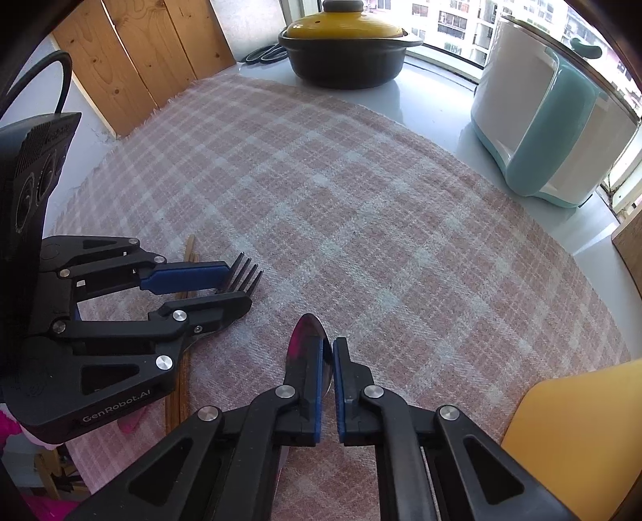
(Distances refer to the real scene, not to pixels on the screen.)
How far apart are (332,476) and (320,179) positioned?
0.679 ft

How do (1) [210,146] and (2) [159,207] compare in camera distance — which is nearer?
(2) [159,207]

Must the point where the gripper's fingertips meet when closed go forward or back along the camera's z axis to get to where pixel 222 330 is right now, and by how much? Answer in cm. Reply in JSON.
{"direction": "forward", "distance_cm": 1.9}

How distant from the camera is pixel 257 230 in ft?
0.562

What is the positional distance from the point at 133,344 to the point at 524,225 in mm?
270

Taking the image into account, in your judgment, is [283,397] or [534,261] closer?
[283,397]

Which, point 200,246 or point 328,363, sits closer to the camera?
point 328,363

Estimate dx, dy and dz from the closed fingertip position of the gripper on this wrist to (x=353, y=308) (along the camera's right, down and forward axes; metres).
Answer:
(0.017, -0.019, 0.016)

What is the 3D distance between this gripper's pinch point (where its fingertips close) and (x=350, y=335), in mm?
19

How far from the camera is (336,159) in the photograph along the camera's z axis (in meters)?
0.188

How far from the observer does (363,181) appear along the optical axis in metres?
0.177

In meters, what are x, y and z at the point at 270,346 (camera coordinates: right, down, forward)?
(-0.032, 0.041, 0.142)

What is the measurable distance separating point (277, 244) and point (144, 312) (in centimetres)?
12.3

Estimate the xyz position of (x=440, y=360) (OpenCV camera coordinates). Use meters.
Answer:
(0.070, 0.049, 0.129)

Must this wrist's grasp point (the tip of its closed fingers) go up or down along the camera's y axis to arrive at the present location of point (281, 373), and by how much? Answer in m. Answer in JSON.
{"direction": "down", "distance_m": 0.020}

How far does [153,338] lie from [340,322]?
10.1 centimetres

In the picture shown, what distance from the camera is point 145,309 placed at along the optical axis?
0.159m

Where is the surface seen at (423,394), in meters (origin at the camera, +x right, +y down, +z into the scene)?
(0.058, 0.068, 0.124)

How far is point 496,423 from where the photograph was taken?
109mm

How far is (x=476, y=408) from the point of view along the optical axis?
0.378 ft

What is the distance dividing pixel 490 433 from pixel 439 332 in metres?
0.081

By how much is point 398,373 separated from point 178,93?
534 millimetres

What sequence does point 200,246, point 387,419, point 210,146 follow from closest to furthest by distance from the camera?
point 387,419 < point 200,246 < point 210,146

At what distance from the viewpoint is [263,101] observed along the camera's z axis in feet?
0.779

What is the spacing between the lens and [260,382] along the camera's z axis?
135mm

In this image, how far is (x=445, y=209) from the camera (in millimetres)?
162

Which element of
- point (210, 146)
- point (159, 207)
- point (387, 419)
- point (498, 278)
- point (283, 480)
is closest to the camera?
point (387, 419)
